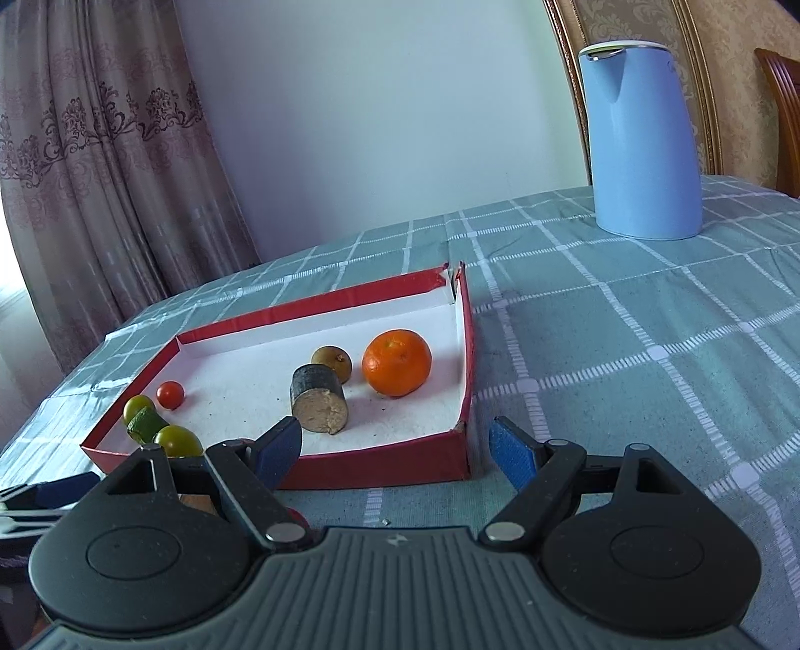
A vertical partition drawn in the image halfway between the red cherry tomato at pixel [170, 393] and the orange at pixel [395, 364] splits the picture in two. Which part holds the red cherry tomato at pixel [170, 393]: left or right?
=> Left
Would a coin placed midway between the red cherry tomato at pixel [170, 393] and the brown round fruit at pixel [334, 357] be on the left of the brown round fruit at pixel [334, 357] in the photo?
=> Yes
